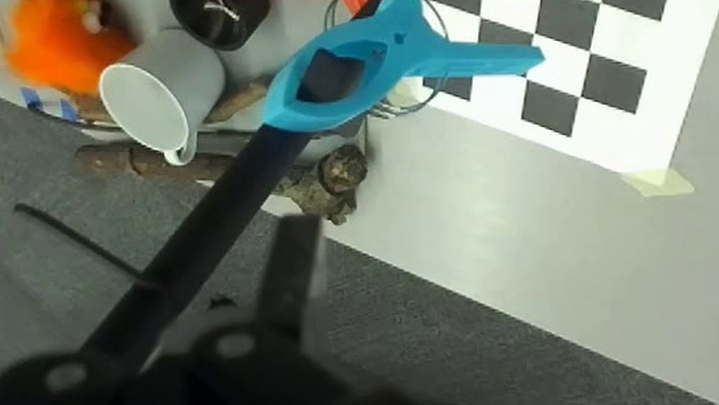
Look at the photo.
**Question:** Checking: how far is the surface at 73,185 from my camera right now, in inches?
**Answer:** Approximately 111.5 inches

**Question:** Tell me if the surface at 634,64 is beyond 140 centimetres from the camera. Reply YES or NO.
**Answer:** NO

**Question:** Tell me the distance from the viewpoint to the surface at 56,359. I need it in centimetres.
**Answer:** Approximately 11.2 centimetres

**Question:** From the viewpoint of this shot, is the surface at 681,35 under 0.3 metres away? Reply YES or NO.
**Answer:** NO

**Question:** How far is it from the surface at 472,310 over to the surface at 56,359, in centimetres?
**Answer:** Approximately 220.6 centimetres

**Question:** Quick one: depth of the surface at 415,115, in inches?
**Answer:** Approximately 30.9 inches

